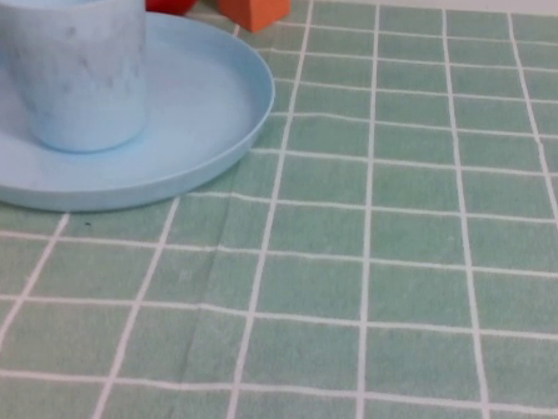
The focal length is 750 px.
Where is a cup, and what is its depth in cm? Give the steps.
Location: (66, 45)
Edges: (3, 50), (144, 46)
Apparent span = sqrt((144 - 3)^2 + (50 - 46)^2) = 141 px
Physical span ≈ 6.5 cm
Depth = focal length * physical span / apparent span = 750 * 6.5 / 141 = 34.6 cm
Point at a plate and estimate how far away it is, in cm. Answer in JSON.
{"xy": [208, 105], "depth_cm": 45.1}
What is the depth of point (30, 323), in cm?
32.0
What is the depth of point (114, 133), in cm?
40.2
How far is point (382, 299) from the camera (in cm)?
34.5
